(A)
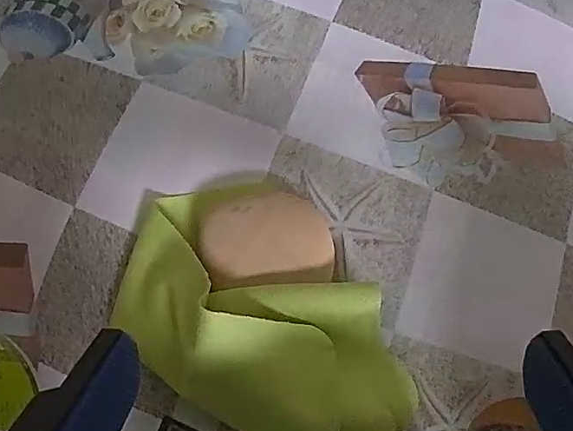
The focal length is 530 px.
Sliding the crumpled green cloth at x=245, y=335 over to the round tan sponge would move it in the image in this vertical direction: up.
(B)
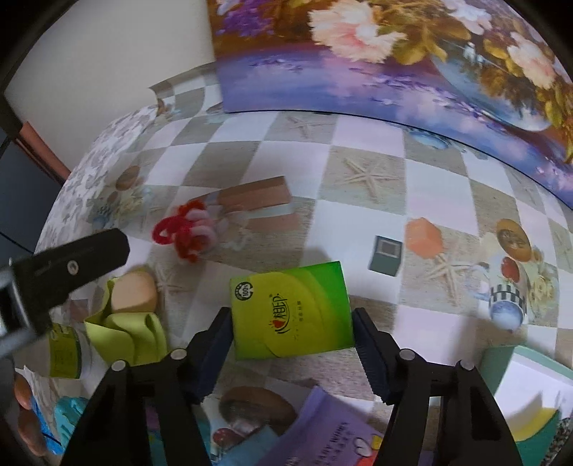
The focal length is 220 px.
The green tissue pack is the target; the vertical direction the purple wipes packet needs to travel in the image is up.
